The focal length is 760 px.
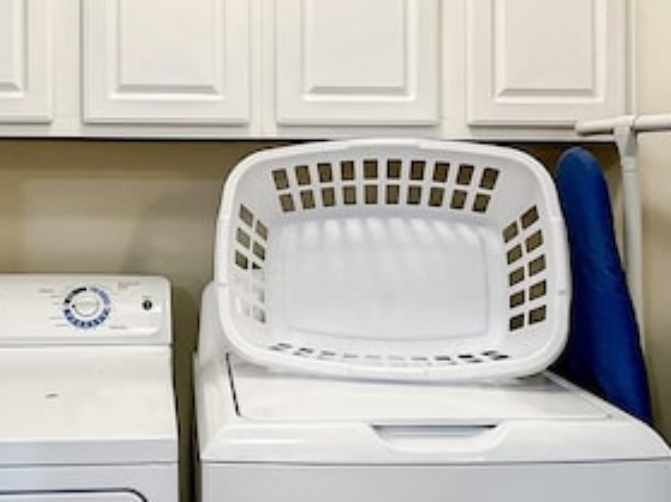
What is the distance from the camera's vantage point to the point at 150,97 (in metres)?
1.53

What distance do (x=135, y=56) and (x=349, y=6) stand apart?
0.46m

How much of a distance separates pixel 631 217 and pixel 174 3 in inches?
38.4

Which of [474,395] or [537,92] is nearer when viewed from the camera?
[474,395]

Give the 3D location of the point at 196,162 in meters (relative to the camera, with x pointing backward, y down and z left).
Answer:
(-1.89, -0.23, 0.36)

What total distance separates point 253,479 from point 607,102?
3.67 feet

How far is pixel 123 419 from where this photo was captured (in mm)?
1173

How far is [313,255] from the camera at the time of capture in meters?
1.53

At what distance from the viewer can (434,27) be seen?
1648mm

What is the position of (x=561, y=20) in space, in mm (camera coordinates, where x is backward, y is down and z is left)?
(-1700, -493, -464)

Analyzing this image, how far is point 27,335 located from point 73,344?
0.10 m

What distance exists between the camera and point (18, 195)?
1.79 meters

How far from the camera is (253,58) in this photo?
62.0 inches

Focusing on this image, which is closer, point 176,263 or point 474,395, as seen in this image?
point 474,395

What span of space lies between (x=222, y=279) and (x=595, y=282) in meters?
0.68

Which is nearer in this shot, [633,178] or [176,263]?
[633,178]

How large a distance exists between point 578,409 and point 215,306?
25.8 inches

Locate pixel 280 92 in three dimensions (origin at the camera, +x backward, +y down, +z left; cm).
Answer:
(-159, -34, 12)

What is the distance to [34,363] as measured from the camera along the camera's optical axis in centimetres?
151

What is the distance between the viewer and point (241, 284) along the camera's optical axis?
1.50 metres

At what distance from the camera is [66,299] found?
1.60m
